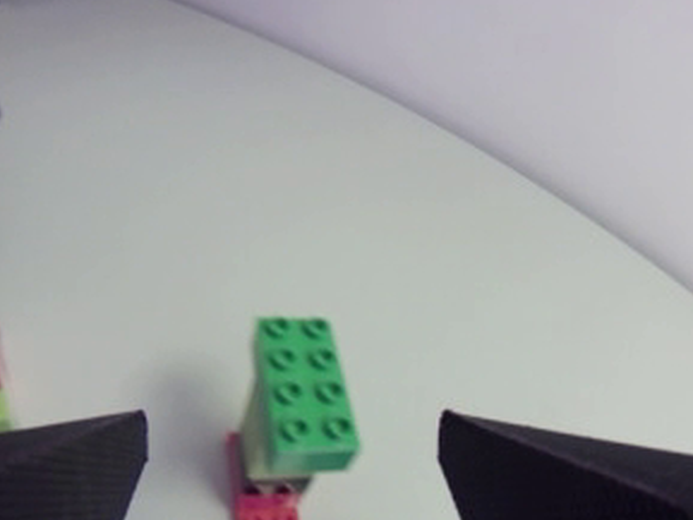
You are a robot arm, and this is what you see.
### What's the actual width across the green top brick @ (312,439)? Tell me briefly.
Something like 3.1 cm.

